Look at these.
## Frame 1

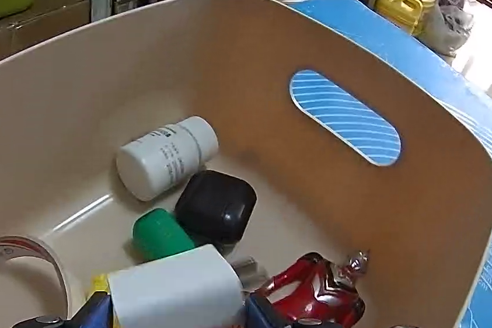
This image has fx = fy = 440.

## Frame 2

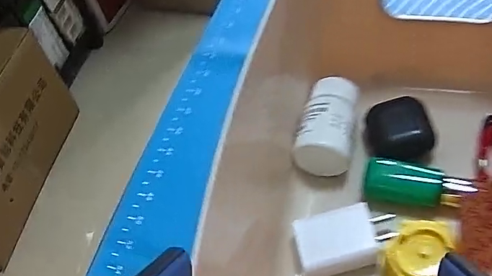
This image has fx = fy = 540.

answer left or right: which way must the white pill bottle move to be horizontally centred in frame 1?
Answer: right
